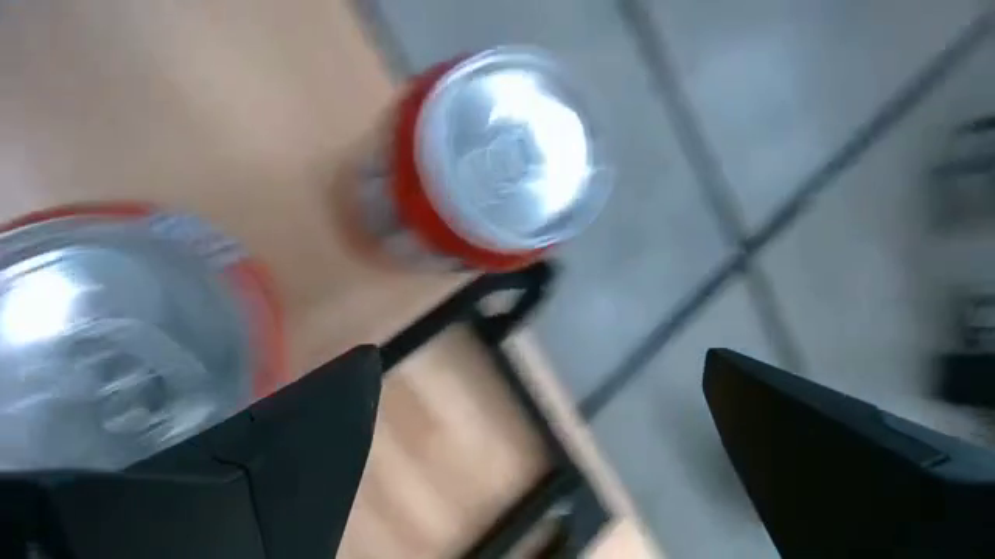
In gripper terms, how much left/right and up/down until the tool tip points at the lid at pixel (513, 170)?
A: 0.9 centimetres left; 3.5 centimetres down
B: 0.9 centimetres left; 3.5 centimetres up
B
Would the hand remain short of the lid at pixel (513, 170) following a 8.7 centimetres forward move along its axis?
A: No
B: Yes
A
